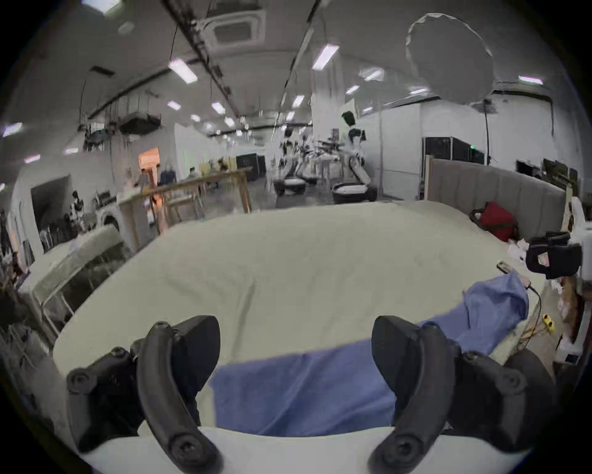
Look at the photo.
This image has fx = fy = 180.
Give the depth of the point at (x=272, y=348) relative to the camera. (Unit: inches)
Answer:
Around 10.4 in.
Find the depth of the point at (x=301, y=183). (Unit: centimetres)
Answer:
Around 377.8 cm.
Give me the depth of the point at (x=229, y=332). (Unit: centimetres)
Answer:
Around 29.5 cm.
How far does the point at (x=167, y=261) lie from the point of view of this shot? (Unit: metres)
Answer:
Around 0.583 m.
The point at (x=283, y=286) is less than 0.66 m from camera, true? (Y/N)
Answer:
Y.
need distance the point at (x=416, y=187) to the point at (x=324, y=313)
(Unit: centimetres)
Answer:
Around 303.6 cm.
